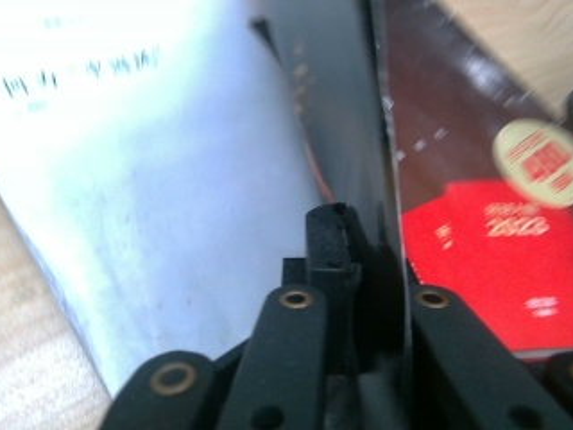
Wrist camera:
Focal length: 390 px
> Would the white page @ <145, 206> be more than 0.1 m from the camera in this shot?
Yes.
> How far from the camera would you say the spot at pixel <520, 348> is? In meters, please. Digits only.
0.118
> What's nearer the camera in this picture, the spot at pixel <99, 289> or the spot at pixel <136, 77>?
spot at pixel <99, 289>
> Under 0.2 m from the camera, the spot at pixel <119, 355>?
Yes.
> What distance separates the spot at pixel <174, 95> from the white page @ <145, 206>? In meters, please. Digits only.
0.049
